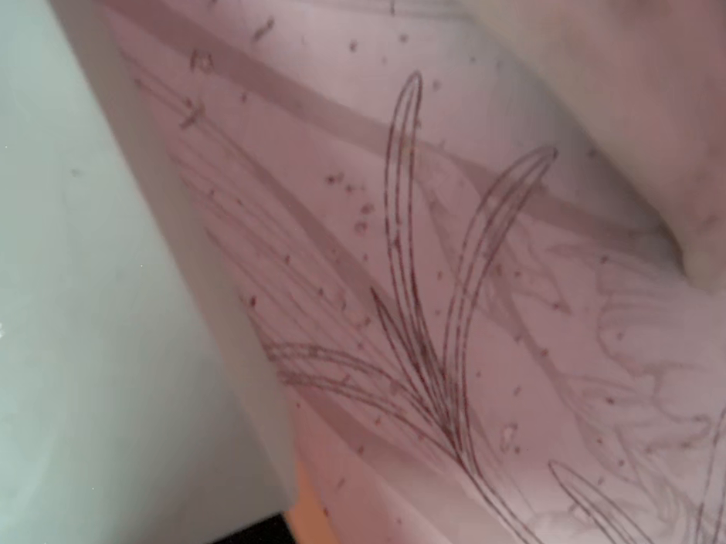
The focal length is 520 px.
Of the spot at (128, 59) and the spot at (67, 383), the shallower in depth is the spot at (67, 383).
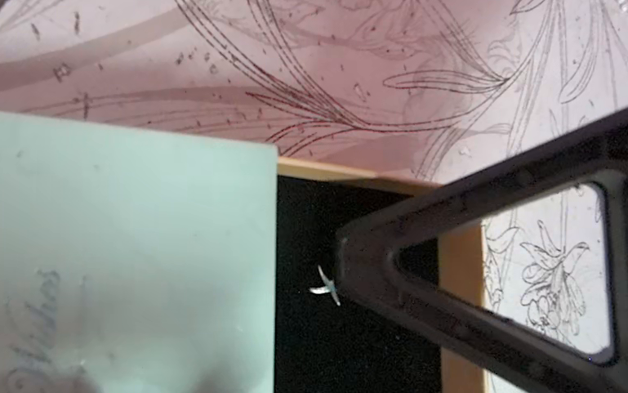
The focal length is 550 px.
Of the spot at (135, 219) and the spot at (319, 11), the shallower in depth is the spot at (135, 219).
